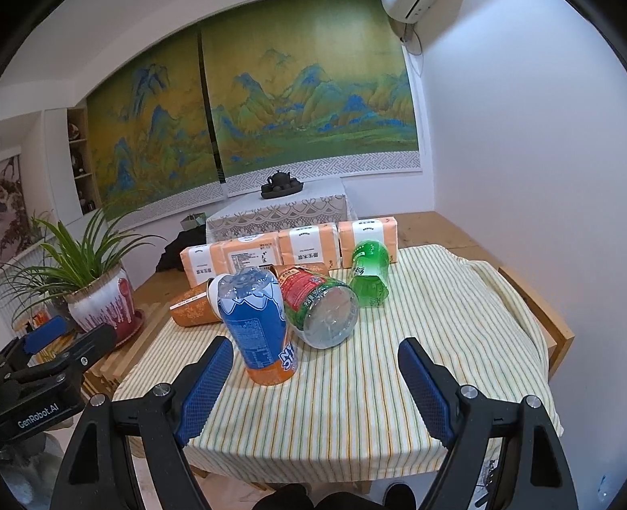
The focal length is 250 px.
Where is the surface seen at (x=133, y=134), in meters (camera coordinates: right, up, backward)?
(-1.579, 1.104, -1.576)

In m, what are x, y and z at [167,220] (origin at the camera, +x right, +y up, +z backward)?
(-1.270, 0.318, -1.895)

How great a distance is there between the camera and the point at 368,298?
35.0 centimetres

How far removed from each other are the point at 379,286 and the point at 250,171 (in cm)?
165.0

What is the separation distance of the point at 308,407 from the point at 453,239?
1352 millimetres

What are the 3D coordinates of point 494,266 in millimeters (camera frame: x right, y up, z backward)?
(846, -37, -941)

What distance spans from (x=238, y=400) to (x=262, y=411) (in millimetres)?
34

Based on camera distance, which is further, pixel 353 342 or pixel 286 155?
pixel 286 155

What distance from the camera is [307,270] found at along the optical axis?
335 mm

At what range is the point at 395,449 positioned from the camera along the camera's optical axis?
0.523 ft

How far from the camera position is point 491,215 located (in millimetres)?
1000

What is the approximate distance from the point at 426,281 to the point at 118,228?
267.3cm

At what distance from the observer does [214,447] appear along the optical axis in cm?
17.8

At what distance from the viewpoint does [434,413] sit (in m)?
0.065

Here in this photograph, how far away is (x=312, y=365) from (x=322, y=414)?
0.070 meters

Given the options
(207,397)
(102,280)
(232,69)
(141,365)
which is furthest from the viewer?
(232,69)

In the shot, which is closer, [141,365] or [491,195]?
[141,365]

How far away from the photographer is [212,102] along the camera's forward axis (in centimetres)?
150.8

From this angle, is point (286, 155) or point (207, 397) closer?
point (207, 397)

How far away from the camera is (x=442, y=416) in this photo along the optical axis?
0.196ft

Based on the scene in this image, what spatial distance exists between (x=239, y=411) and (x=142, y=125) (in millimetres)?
2324

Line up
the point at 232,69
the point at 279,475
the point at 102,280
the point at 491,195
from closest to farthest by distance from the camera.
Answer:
1. the point at 279,475
2. the point at 102,280
3. the point at 491,195
4. the point at 232,69

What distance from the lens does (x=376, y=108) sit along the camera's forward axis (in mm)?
1505
